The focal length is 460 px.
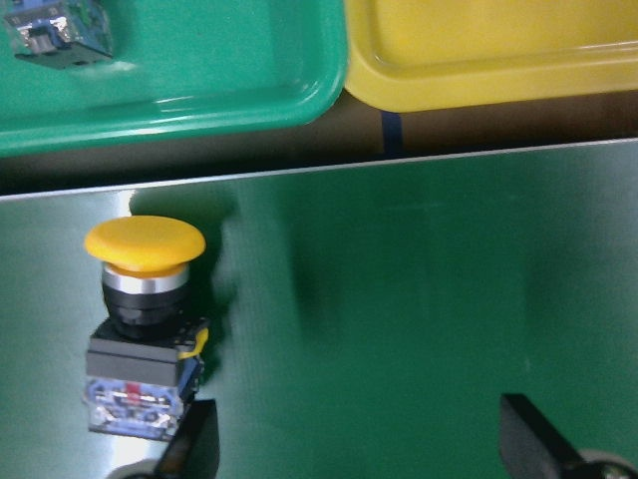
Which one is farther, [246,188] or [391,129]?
[391,129]

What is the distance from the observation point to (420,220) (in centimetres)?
17.8

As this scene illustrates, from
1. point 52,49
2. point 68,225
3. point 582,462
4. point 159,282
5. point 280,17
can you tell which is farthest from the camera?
point 280,17

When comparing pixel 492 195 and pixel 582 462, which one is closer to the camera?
pixel 582 462

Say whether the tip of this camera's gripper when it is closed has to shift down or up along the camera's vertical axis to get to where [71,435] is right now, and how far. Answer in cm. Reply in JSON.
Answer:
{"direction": "down", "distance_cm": 2.6}

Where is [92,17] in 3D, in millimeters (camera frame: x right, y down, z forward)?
(-107, -104, 216)

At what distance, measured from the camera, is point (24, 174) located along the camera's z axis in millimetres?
245

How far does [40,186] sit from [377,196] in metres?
0.18

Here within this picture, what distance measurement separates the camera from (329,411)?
0.636 feet

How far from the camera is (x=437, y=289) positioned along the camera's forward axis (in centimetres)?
18.3

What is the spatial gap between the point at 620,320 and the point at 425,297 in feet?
0.26

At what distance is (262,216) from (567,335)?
13.1 cm

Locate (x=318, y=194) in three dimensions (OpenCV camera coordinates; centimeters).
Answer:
(-0.1, -1.7, 17.6)

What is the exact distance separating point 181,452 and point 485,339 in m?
0.12

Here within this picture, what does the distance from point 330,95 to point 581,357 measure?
0.15 metres

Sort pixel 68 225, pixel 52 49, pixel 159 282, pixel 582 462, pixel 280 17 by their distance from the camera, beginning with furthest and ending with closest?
pixel 280 17 > pixel 52 49 > pixel 68 225 > pixel 159 282 > pixel 582 462

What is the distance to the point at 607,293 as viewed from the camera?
183 millimetres

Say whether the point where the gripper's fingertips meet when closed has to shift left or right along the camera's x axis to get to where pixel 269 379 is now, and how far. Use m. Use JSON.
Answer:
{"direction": "left", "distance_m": 0.033}

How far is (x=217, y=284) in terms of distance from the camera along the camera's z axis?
0.18 m

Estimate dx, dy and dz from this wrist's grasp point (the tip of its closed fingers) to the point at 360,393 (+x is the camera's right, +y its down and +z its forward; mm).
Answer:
(5, 6, 32)

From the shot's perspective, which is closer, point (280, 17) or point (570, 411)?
point (570, 411)

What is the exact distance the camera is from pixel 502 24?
0.748 ft

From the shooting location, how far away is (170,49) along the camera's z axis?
0.751 ft

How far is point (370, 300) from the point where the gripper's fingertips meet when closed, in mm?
42

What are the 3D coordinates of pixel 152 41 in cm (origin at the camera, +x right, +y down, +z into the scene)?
(-8.4, -9.8, 22.9)

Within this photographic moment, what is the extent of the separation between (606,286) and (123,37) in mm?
246

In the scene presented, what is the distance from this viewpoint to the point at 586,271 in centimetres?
18.2
